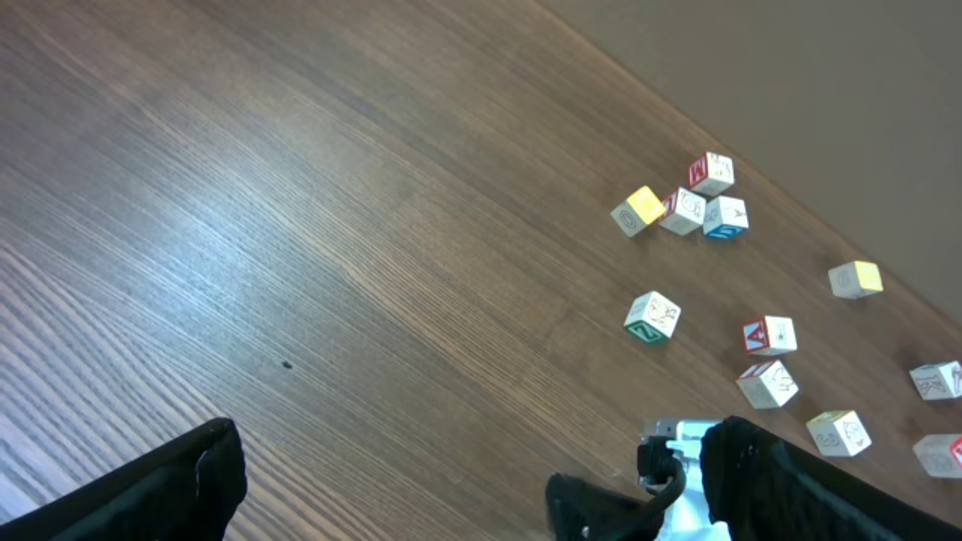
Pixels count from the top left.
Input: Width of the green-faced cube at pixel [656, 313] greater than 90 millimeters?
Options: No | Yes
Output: No
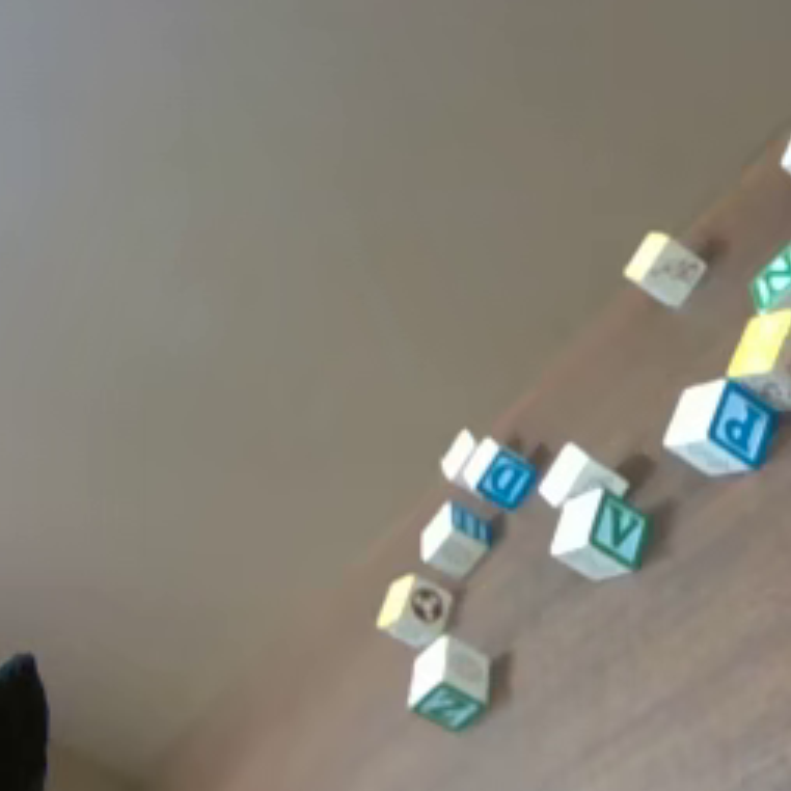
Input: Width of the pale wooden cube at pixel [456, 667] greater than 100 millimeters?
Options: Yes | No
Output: No
